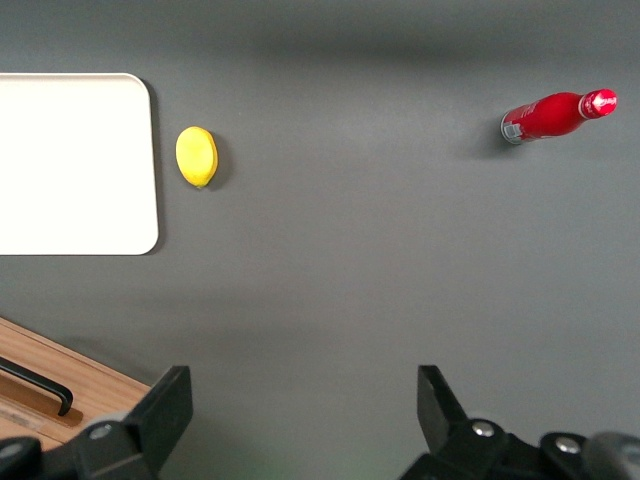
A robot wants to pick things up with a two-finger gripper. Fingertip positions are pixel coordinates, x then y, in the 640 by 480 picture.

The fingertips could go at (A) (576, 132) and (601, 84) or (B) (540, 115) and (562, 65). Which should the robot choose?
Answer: A

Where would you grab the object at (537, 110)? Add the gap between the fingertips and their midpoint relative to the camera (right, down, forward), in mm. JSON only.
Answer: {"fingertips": [[568, 137], [598, 74]], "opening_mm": 74, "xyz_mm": [292, -151, 431]}

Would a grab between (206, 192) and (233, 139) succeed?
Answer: No

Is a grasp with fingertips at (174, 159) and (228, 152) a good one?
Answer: Yes

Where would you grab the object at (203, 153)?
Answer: [[172, 155], [229, 161]]

